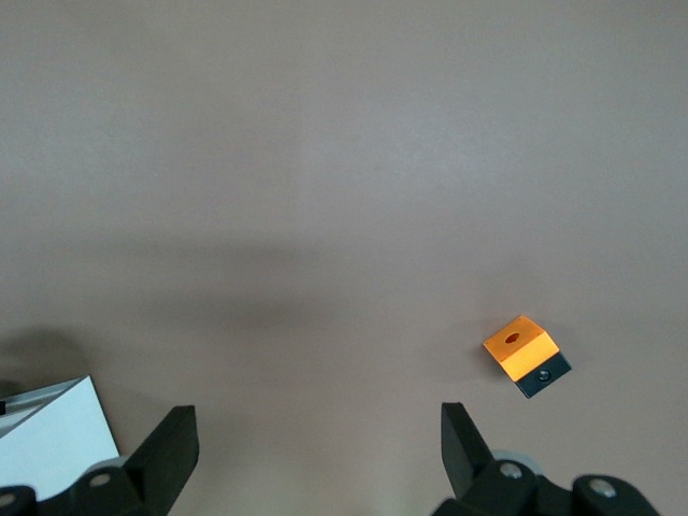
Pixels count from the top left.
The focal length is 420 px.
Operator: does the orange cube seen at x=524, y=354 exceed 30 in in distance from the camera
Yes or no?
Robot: No.
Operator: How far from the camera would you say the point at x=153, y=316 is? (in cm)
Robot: About 60.5 cm.
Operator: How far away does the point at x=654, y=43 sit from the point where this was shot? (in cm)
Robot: About 53.7 cm.
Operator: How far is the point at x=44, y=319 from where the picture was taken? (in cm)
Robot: About 60.8 cm.
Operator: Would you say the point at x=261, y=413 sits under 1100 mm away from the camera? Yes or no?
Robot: Yes.
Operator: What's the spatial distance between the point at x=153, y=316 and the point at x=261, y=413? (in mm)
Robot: About 217 mm.
